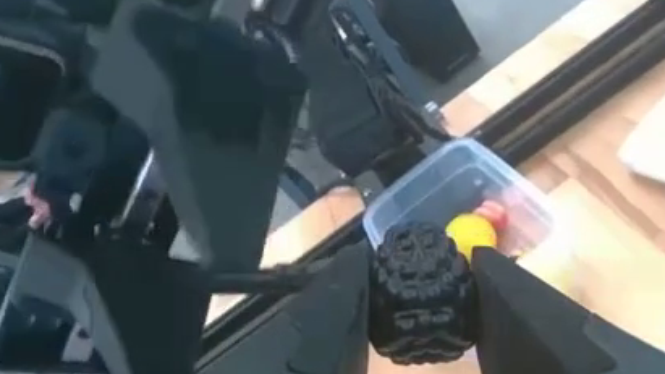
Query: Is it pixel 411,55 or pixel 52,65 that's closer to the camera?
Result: pixel 52,65
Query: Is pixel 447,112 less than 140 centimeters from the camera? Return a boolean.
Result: True
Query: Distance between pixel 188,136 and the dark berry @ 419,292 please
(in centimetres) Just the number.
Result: 7
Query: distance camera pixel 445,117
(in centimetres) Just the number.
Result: 66
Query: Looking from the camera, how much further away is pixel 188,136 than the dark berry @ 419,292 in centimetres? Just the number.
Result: 4
